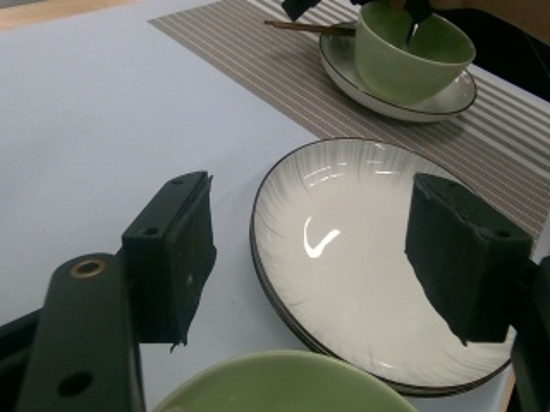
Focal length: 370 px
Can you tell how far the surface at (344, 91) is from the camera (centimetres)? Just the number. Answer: 37.5
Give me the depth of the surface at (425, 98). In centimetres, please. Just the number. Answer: 37.2
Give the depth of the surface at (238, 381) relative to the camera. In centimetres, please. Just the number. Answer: 13.7
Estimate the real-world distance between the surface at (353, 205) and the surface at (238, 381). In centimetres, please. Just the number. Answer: 17.3
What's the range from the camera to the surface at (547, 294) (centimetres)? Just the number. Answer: 6.3
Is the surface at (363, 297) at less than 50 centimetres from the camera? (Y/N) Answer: Y
